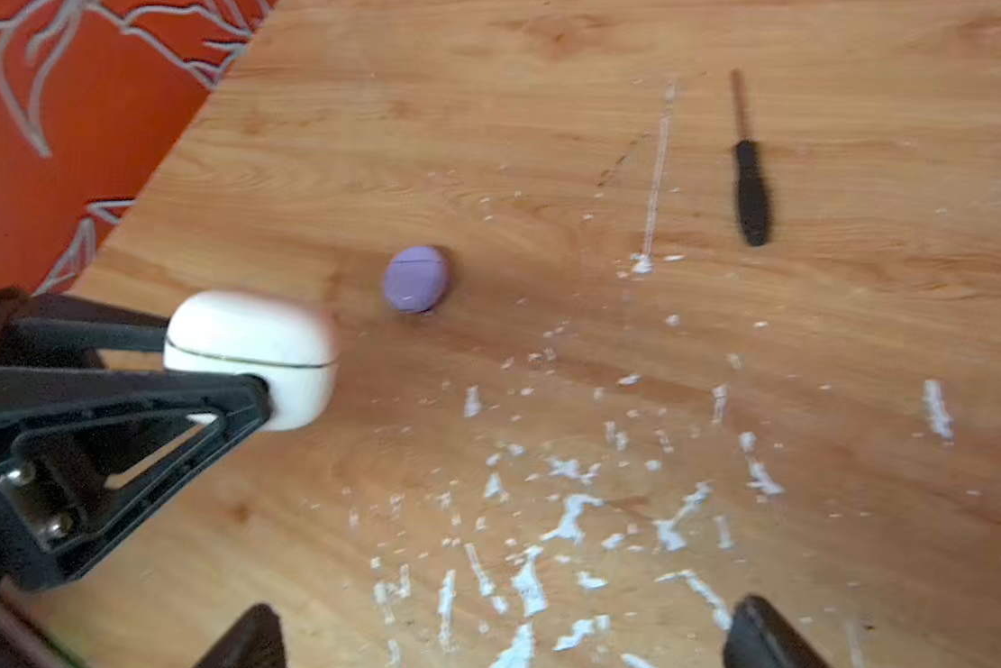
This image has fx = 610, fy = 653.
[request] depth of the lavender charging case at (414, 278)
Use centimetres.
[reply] 44.0
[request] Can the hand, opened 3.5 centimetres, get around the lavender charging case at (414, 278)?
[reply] No
